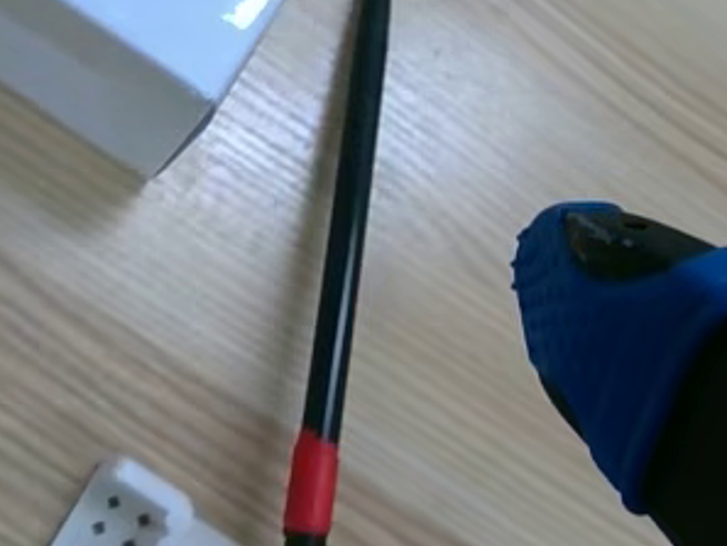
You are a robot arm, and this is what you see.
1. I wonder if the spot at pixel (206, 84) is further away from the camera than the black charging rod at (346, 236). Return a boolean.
False
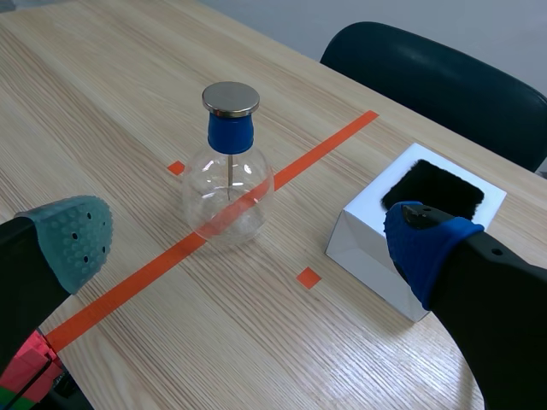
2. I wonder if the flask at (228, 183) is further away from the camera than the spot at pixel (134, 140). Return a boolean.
False
